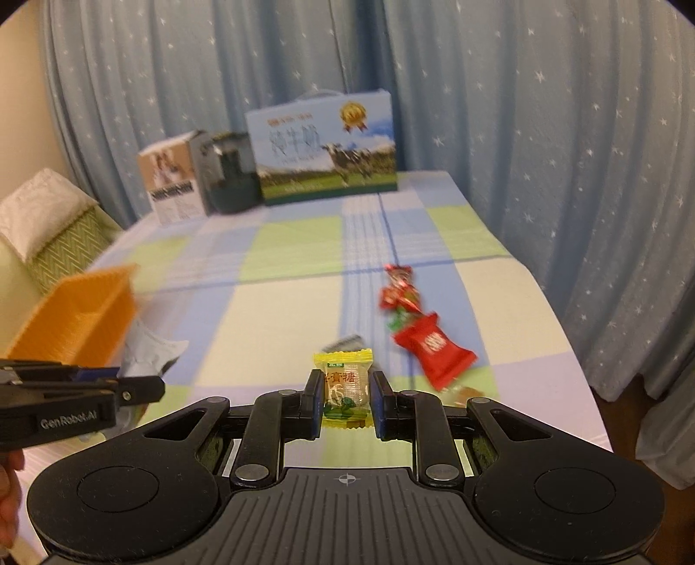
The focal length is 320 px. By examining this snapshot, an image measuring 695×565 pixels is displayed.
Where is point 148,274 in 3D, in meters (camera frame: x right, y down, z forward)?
(-0.352, -0.048, 0.500)

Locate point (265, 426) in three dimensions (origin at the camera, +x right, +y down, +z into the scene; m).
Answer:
(-0.020, 0.031, 0.075)

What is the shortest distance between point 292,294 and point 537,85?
70.6cm

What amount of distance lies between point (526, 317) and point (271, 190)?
0.52 m

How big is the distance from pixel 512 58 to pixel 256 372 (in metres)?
0.80

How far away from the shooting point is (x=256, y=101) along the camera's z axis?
2.544 feet

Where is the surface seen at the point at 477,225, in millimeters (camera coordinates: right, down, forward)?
(209, -121, 483)

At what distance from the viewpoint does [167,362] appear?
0.34 meters

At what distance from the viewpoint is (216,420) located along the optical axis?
77 millimetres

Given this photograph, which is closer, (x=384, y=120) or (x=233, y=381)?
(x=233, y=381)

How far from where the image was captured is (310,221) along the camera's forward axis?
0.56 metres

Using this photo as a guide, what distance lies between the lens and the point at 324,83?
62.8 cm

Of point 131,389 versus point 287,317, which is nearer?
point 131,389

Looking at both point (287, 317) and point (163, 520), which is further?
point (287, 317)

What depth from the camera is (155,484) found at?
0.05m

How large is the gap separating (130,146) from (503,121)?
52.97 inches

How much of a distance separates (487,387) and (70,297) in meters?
0.63

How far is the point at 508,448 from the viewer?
0.06 m

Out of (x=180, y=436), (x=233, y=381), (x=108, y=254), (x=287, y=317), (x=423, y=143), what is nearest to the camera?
(x=180, y=436)

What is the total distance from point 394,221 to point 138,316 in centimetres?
43.0

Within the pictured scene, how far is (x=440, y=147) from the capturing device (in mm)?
721

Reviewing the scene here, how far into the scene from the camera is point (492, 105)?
59.8 cm

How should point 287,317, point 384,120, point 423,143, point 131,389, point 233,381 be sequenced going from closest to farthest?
point 131,389 < point 233,381 < point 287,317 < point 384,120 < point 423,143
